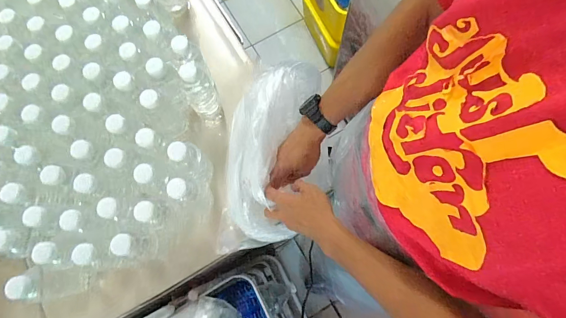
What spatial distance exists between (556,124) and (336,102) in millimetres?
349

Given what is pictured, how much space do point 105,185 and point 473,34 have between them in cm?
58.8

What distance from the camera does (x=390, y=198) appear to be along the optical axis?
0.366m

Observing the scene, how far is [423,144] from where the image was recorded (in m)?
0.294

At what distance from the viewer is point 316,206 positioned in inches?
19.75

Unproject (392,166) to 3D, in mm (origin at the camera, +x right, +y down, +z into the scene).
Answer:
(116, 8, 352)

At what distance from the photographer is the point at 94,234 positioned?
1.839ft

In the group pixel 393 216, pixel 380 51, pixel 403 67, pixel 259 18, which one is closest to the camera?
pixel 393 216

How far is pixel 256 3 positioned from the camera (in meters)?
1.780

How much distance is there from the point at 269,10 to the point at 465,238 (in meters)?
1.788

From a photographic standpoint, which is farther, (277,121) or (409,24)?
(277,121)

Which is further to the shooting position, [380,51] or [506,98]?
[380,51]

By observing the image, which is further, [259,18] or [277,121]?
[259,18]

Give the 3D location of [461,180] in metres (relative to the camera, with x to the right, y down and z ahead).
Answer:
(0.146, 0.017, 0.271)

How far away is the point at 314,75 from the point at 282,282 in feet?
2.898

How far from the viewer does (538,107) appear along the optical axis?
0.643ft

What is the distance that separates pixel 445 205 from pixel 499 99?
0.351 feet

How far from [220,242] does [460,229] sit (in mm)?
469

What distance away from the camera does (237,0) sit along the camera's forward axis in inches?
69.23

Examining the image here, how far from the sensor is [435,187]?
30.1 centimetres

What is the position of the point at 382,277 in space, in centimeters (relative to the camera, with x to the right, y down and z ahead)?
(13.0, 15.5, 43.1)

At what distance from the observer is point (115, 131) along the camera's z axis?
563 millimetres

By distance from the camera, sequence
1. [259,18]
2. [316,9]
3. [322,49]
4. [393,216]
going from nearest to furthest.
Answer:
[393,216] < [316,9] < [322,49] < [259,18]
